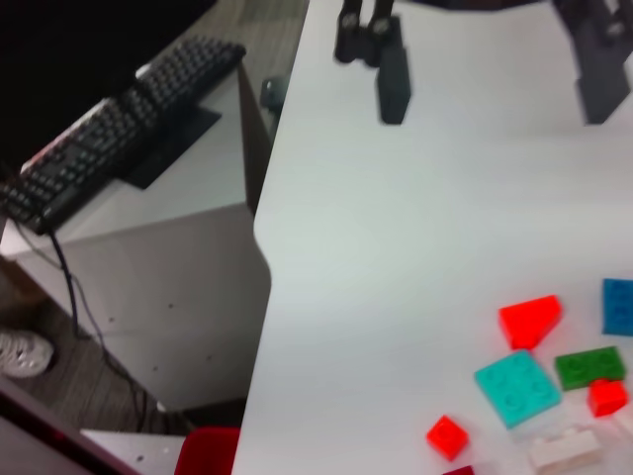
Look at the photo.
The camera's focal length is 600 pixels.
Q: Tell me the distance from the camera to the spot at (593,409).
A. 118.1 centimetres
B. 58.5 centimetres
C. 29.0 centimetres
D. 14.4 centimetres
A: C. 29.0 centimetres
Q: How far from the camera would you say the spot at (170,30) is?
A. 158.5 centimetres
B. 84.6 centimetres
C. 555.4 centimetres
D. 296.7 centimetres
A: B. 84.6 centimetres
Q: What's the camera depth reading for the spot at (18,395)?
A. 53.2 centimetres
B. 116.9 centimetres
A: A. 53.2 centimetres
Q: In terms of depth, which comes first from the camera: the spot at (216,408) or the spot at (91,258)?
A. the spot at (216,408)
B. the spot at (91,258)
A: B. the spot at (91,258)
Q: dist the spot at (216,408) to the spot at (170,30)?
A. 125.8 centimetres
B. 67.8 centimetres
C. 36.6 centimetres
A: B. 67.8 centimetres
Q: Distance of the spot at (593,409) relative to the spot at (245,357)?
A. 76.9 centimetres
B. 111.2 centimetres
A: A. 76.9 centimetres
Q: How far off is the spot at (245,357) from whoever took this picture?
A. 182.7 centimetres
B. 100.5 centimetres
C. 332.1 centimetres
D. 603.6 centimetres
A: B. 100.5 centimetres
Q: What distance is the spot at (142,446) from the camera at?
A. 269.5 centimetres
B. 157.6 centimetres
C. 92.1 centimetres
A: C. 92.1 centimetres
